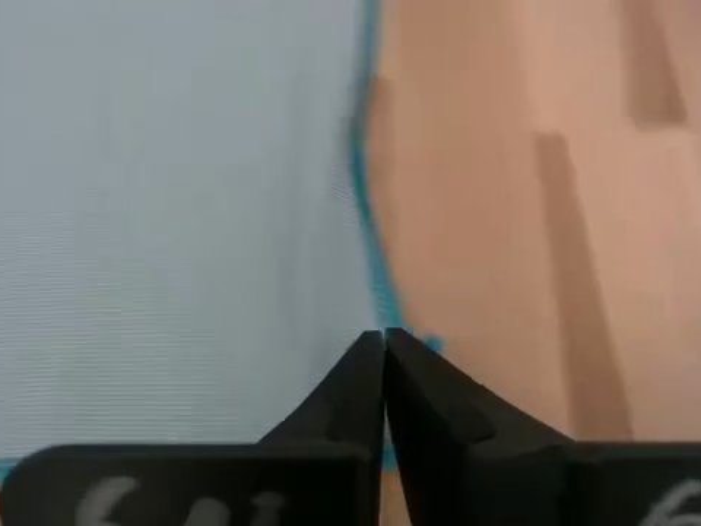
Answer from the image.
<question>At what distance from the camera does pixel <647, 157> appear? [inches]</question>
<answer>Around 6 in</answer>
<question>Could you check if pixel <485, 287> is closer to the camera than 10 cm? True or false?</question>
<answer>False</answer>
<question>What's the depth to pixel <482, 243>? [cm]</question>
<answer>Around 14 cm</answer>
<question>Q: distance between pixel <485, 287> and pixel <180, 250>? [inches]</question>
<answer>Around 4 in</answer>
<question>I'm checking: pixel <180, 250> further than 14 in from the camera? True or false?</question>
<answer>False</answer>
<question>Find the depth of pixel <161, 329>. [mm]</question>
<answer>Around 140 mm</answer>
